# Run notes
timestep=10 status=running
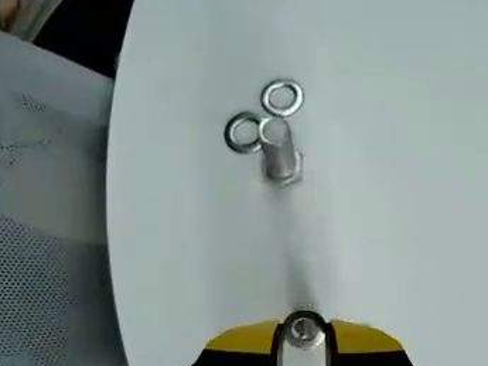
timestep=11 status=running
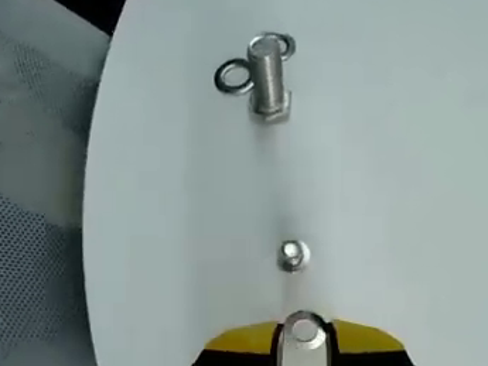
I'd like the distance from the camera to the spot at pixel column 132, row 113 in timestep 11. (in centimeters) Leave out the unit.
23.1
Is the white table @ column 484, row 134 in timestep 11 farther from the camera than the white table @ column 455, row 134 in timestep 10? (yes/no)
no
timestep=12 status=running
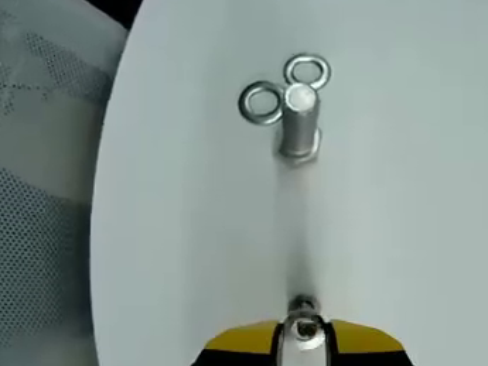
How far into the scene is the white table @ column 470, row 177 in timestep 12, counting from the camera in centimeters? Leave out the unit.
17.0
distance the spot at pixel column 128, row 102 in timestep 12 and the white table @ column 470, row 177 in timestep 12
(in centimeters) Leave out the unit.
27.2
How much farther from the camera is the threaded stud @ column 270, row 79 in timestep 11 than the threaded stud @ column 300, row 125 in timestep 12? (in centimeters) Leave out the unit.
2.3
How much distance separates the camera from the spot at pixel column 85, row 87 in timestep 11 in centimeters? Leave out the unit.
27.3
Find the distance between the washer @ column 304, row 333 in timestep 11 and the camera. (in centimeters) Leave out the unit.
11.0
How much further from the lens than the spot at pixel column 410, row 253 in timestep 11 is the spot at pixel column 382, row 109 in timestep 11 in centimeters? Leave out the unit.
3.3
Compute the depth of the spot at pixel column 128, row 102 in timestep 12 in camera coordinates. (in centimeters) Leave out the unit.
22.9
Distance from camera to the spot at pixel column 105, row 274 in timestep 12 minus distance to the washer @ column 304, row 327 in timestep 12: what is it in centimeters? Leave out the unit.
8.8
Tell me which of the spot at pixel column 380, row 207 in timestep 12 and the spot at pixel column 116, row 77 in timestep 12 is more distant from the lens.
spot at pixel column 116, row 77 in timestep 12
